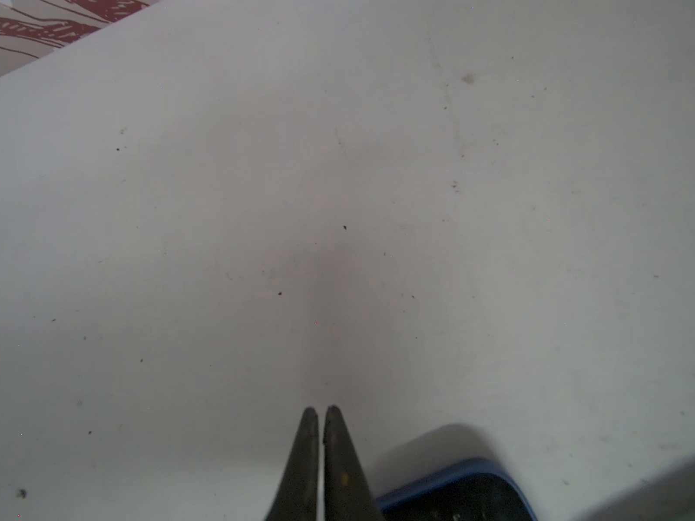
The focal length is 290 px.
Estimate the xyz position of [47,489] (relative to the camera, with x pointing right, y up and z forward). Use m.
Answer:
(-0.148, -0.105, 0.132)

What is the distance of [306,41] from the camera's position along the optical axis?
157 millimetres

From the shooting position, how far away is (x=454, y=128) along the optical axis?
13.7 centimetres

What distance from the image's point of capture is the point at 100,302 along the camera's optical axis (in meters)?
0.146

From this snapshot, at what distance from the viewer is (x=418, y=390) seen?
120mm

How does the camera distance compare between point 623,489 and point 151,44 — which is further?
point 151,44

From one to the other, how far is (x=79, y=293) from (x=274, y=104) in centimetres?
14.6

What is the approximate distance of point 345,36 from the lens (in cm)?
15.4

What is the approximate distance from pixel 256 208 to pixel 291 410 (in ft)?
0.292

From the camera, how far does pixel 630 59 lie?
0.132m

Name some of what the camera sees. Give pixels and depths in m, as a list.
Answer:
- phone (458,492): 0.110 m

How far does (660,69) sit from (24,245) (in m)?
0.331

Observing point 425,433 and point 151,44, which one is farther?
point 151,44

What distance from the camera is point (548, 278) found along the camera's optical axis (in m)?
0.121

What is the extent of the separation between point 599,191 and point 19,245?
302 mm

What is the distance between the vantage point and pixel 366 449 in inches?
4.68

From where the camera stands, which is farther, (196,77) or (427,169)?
(196,77)

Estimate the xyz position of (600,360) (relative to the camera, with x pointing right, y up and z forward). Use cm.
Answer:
(8.9, -3.3, 11.5)
